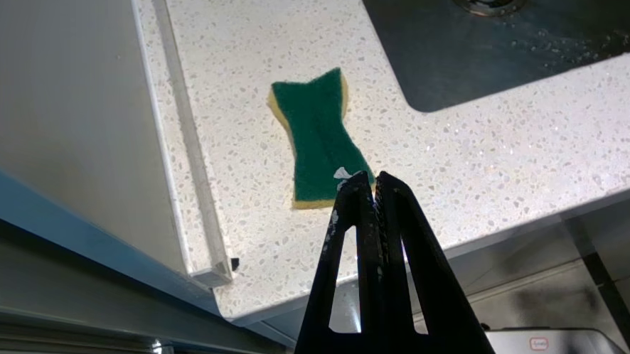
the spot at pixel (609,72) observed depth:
13.4 inches
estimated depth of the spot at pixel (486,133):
12.9 inches
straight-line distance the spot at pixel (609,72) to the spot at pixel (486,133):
4.3 inches
